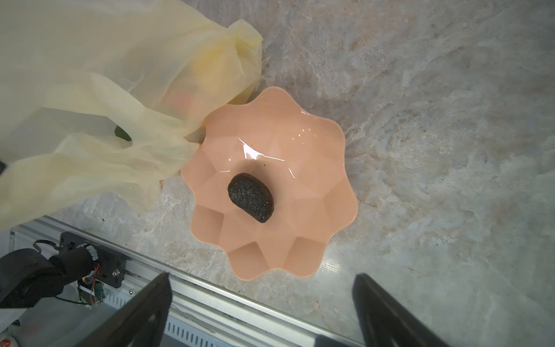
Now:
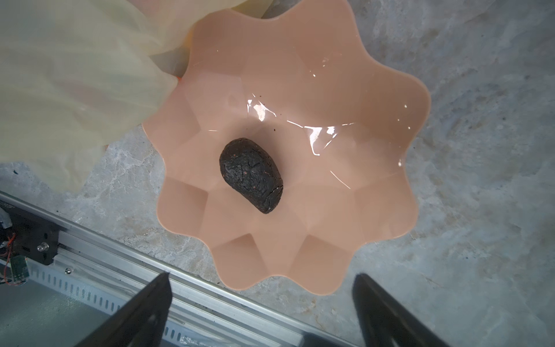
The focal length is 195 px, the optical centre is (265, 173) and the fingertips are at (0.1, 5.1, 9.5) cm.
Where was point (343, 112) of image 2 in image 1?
[303, 147]
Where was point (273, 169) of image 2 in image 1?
[262, 190]
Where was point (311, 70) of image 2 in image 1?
[278, 125]
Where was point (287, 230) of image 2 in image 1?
[280, 235]
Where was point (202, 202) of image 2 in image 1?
[220, 221]
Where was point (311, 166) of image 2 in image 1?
[293, 186]
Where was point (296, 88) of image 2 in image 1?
[273, 136]
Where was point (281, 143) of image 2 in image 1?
[270, 173]
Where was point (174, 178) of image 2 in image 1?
[201, 205]
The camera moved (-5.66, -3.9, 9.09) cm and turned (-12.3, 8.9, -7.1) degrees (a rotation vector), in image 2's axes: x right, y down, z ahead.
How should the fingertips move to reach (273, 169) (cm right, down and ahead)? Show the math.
Match in image 1: (262, 190)
Lens distortion: small
Corrected for the turn = (262, 190) rotated by (12.3, -8.9, 7.1) degrees = (232, 145)
Disparity in x = 232 - 273 = -41 px
Pixels from centre = 232 - 265 = -33 px
Depth = (focal length × move right - pixels from centre × move ahead) / disparity = (195 × (-5.66) - (-33) × 9.09) / (-41) = (-1103.7 - (-299.97)) / (-41) = -803.73 / (-41) = 19.6 cm
Right of the camera = (x - centre x) × depth / focal length = (273 - 265) × 19.6 / 195 = 0.8 cm
Down from the camera = (y - centre y) × depth / focal length = (169 - 173) × 19.6 / 195 = -0.4 cm
From the fingertips = (right, down, depth) - fingertips = (0.8, -0.4, 19.6) - (0.1, 5.1, 9.5) = (0.7, -5.5, 10.1) cm
Between the fingers? no
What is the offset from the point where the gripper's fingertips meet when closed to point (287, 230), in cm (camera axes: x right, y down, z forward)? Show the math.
Match in image 1: (280, 235)
Lens distortion: small
Corrected for the turn = (280, 235) rotated by (12.3, -8.9, 7.1) degrees = (245, 191)
Disparity in x = 245 - 287 = -42 px
Pixels from centre = 245 - 265 = -20 px
Depth = (focal length × move right - pixels from centre × move ahead) / disparity = (195 × (-5.66) - (-20) × 9.09) / (-42) = (-1103.7 - (-181.8)) / (-42) = -921.9 / (-42) = 21.9 cm
Right of the camera ≈ 2.4 cm
Down from the camera ≈ 6.0 cm
From the fingertips = (right, down, depth) - fingertips = (2.4, 6.0, 21.9) - (0.1, 5.1, 9.5) = (2.3, 0.9, 12.4) cm
Between the fingers? no
